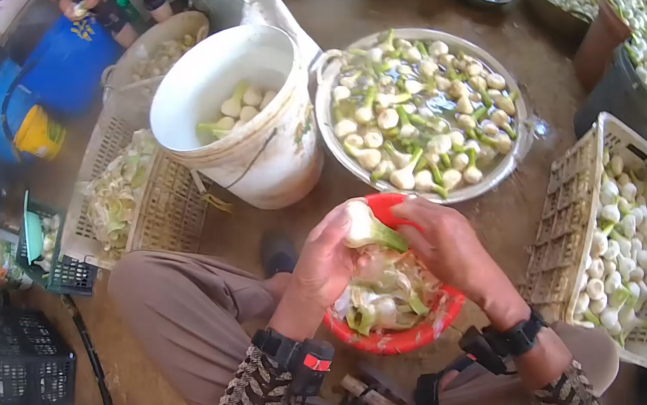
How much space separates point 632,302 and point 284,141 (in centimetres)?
82.1

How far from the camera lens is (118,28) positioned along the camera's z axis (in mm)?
1073

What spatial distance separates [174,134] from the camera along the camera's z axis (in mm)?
615

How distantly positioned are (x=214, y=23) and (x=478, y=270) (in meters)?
1.152

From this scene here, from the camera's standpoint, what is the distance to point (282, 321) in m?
0.345

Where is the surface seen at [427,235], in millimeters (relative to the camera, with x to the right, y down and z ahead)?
(105, 33, 302)

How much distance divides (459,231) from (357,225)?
11.9 centimetres

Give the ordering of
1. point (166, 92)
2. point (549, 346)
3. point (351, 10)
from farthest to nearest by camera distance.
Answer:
point (351, 10) > point (166, 92) > point (549, 346)

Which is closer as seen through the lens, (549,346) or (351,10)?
(549,346)

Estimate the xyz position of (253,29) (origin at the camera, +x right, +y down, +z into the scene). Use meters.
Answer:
(-0.159, -0.383, 0.592)

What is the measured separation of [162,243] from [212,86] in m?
0.400

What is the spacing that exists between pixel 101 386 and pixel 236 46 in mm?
1193

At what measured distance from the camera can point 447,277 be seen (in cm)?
28.4

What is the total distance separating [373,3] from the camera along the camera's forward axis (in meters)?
0.978

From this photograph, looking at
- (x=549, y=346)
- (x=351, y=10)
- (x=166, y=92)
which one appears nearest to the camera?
(x=549, y=346)

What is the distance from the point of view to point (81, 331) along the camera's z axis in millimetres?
834

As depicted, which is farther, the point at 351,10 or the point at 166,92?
the point at 351,10

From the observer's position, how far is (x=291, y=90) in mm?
514

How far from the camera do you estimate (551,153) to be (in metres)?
0.755

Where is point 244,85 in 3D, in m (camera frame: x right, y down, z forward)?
(-0.208, -0.305, 0.745)

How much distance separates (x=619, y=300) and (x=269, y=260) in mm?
851

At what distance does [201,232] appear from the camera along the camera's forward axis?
0.877m
